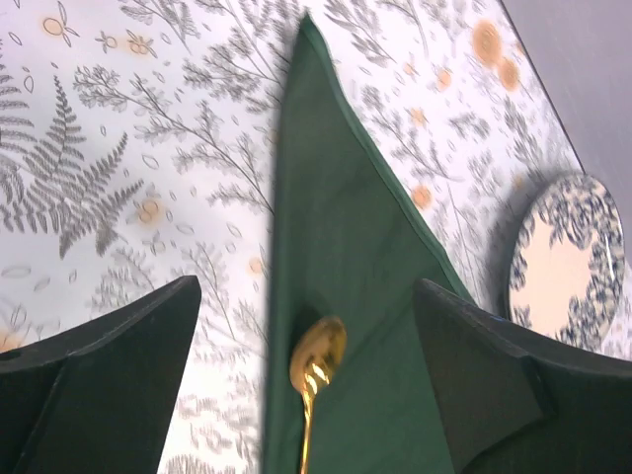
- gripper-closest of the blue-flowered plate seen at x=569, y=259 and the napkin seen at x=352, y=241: The napkin
